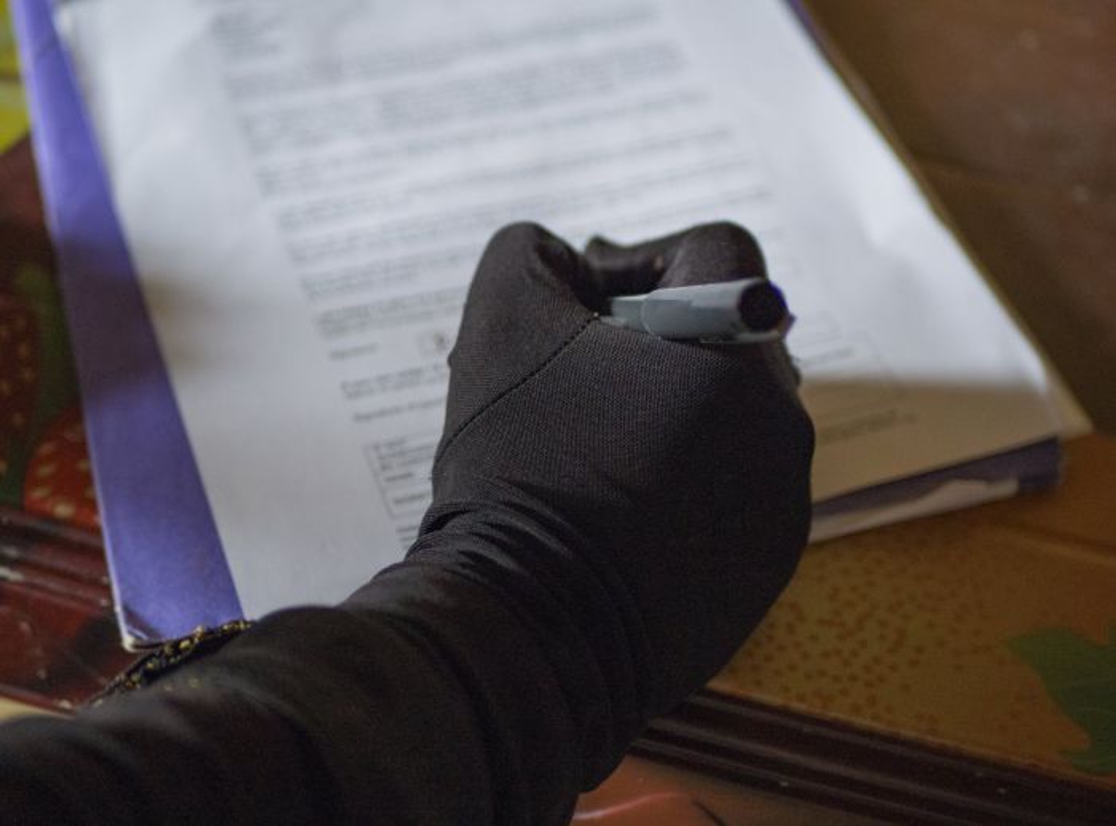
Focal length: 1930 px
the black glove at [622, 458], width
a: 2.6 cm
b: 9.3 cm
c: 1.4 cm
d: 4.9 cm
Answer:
b
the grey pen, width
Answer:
1.2 cm.
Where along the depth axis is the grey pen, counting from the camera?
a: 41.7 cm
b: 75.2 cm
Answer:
a
